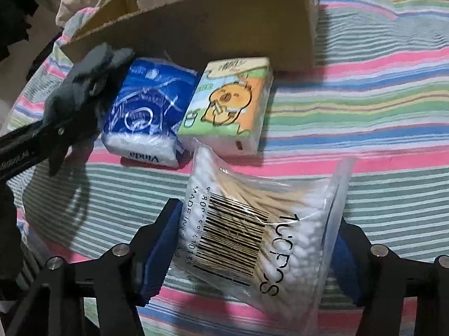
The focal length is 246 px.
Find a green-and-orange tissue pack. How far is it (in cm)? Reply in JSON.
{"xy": [229, 107], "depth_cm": 13.5}
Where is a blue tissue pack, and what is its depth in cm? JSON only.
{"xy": [145, 116], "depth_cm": 15.0}
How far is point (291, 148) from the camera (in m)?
0.144
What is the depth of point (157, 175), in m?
0.156
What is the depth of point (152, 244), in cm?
7.7
